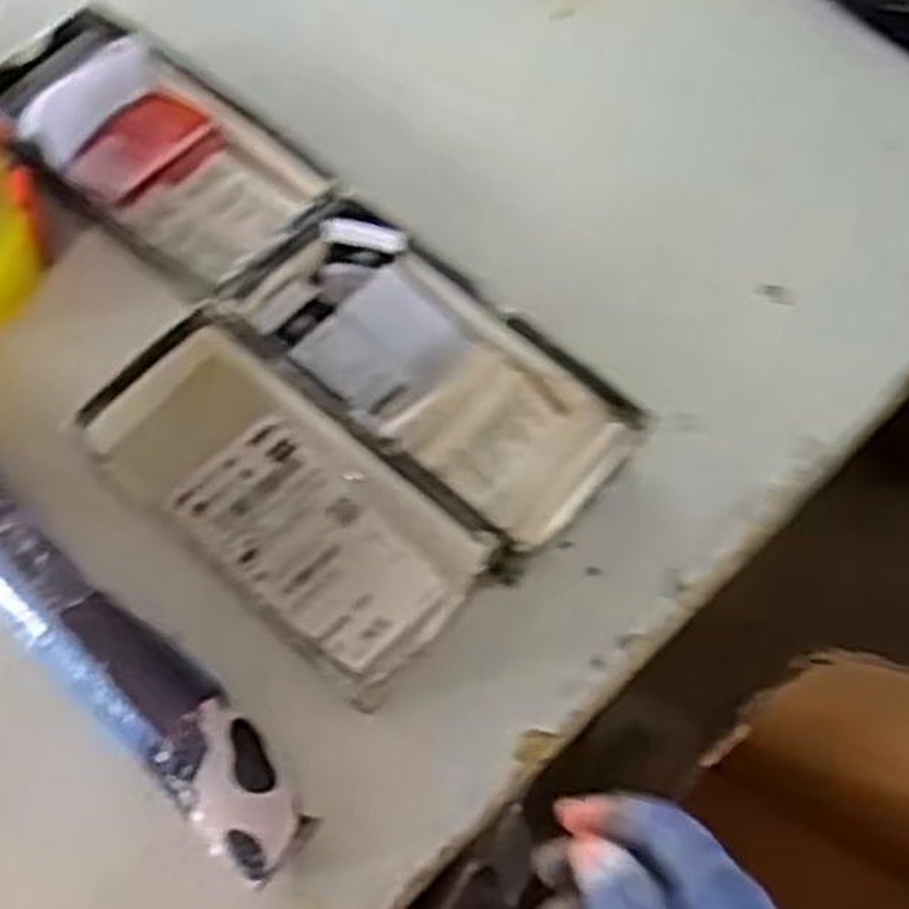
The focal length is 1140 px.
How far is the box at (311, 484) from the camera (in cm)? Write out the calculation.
Opposite edges: (135, 357), (437, 634)
True size: about 21.8 cm
Size in pixels = sqrt((437 - 135)^2 + (634 - 357)^2) = 410 px
Distance from the camera = focal length * true size / size in pixels = 1140 * 21.8 / 410 = 60.6 cm
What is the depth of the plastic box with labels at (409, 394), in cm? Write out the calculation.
Opposite edges: (262, 250), (595, 492)
True size: about 23.0 cm
Size in pixels = sqrt((595 - 262)^2 + (492 - 250)^2) = 412 px
Distance from the camera = focal length * true size / size in pixels = 1140 * 23.0 / 412 = 63.6 cm
